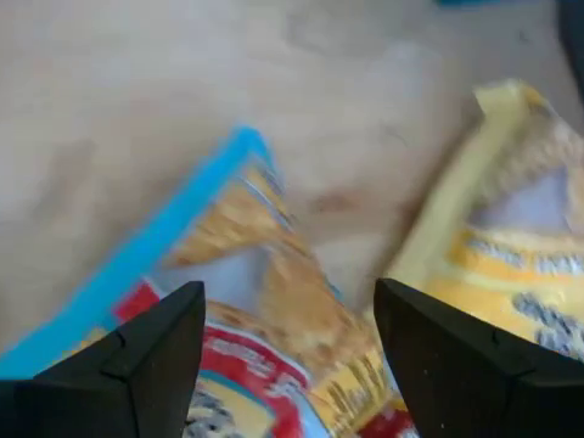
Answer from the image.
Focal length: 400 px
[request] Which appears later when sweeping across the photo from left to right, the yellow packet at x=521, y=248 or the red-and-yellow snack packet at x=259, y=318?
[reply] the yellow packet
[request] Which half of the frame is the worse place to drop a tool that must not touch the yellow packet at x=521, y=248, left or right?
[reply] right
